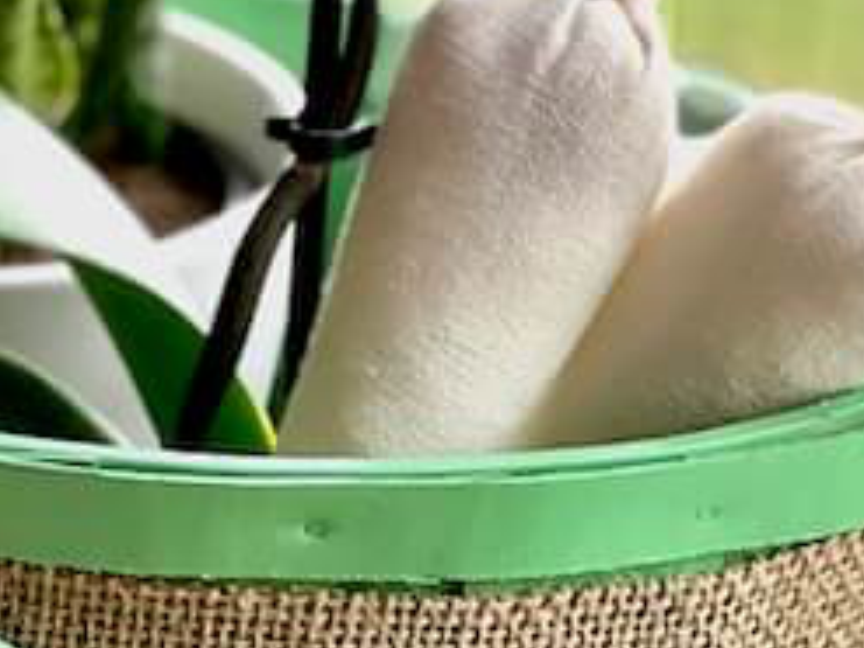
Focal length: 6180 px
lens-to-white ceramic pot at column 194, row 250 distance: 41.6 in
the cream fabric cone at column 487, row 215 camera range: 37.9 in
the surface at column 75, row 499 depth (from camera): 35.5 in
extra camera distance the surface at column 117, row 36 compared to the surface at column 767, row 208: 7.6 in
